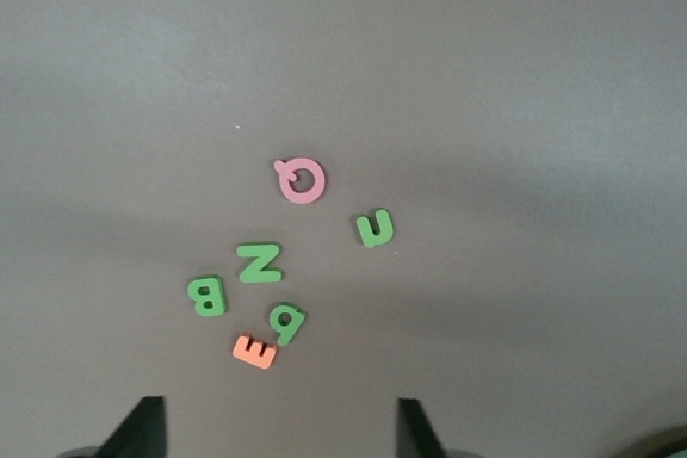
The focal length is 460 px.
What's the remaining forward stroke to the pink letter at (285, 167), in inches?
6.8 inches
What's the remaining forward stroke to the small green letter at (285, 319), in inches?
8.0 inches
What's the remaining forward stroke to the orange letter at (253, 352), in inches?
8.0 inches
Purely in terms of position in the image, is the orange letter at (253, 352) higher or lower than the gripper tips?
higher
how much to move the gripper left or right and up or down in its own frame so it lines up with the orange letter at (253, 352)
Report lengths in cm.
left 3.5 centimeters / down 3.3 centimeters
